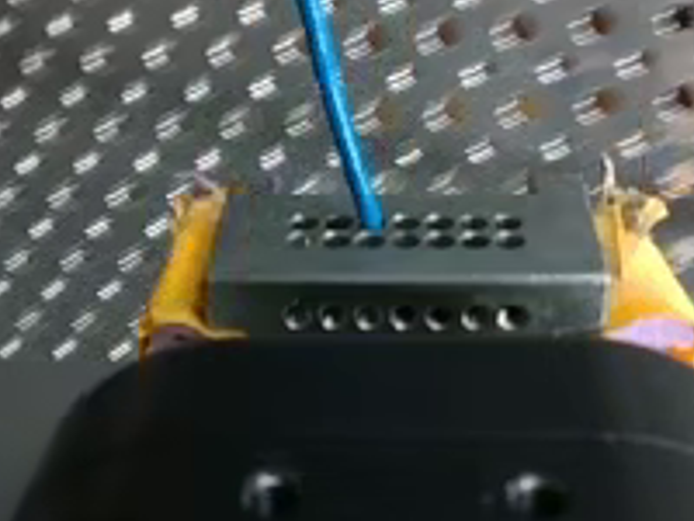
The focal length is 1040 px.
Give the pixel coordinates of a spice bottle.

I can't spot any spice bottle.

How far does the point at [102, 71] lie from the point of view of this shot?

30.5 cm

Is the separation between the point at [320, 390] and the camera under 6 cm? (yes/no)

no

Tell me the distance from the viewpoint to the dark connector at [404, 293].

11.3 cm

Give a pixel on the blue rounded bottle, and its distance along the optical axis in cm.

I don't see the blue rounded bottle anywhere in the frame.

